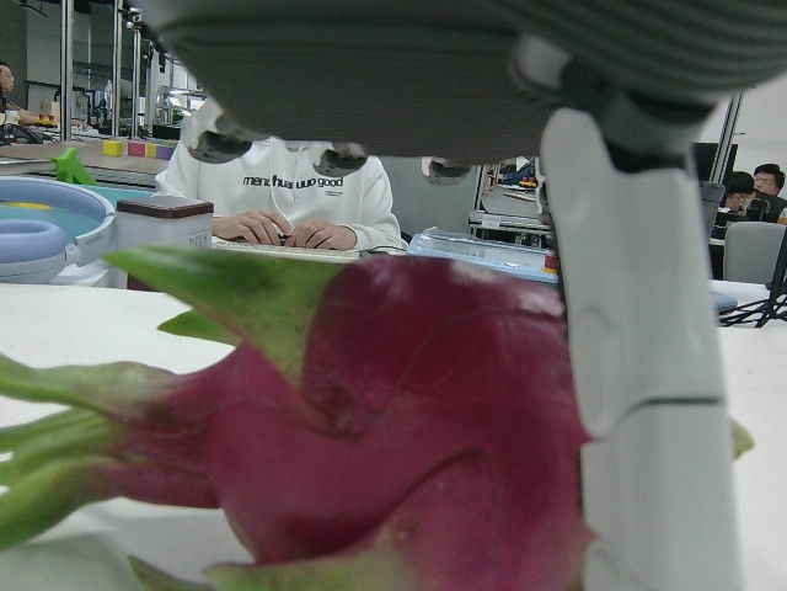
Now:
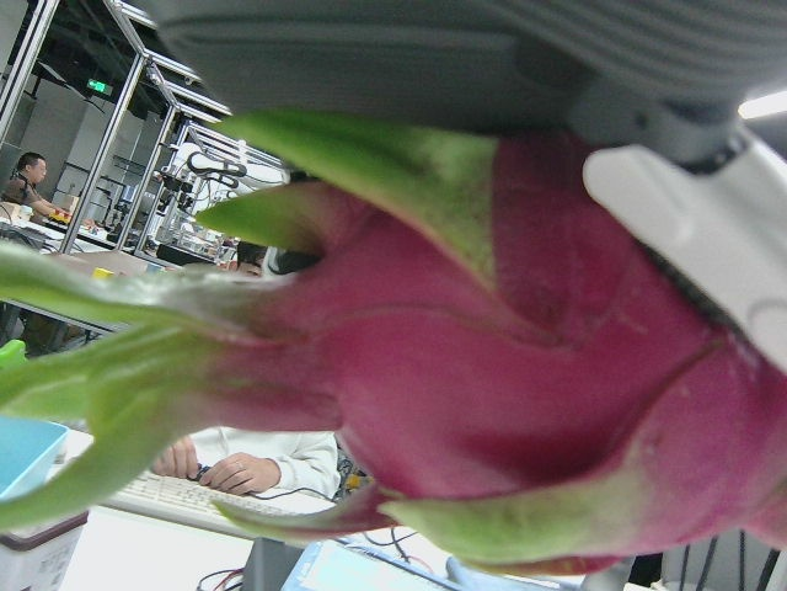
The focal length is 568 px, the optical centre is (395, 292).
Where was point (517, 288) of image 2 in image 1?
moved
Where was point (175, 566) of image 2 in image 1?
hidden
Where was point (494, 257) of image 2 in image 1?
moved
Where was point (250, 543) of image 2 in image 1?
hidden
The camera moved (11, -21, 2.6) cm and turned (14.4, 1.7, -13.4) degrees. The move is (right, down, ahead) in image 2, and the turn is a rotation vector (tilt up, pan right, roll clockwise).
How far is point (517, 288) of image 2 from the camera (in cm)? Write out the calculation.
Same point in image 1: it moved, so can't triangulate
Estimated depth ≈ 9.7 cm
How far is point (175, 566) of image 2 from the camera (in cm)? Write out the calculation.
Same point in image 1: hidden, so can't triangulate
Estimated depth ≈ 76.0 cm
